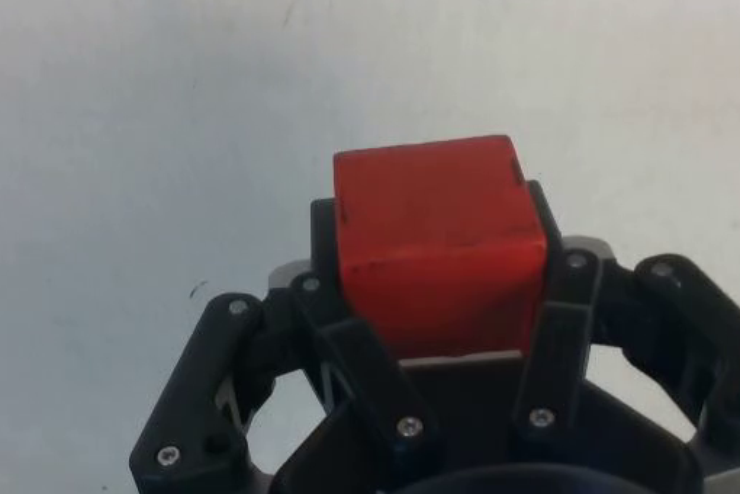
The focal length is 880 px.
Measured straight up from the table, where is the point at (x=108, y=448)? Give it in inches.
about 0.0 inches
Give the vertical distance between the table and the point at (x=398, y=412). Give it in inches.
about 11.4 inches
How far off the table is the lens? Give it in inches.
about 15.0 inches
